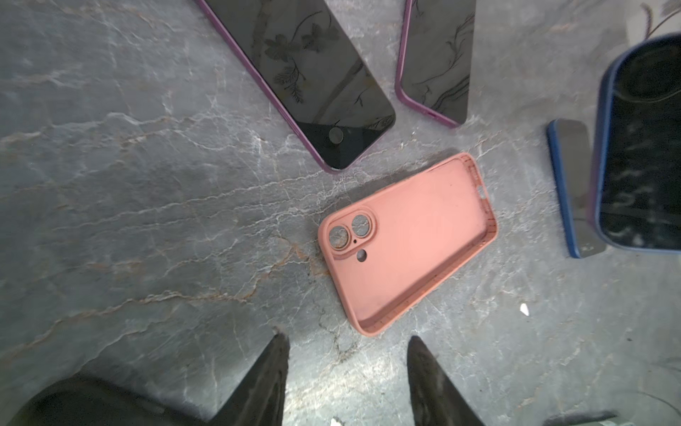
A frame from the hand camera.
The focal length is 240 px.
In the camera image, does the blue phone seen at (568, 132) fail to be on the gripper's left?
Yes
Pushing the blue phone from its right side in the image, would it travel toward the middle or the edge of the photo?
The middle
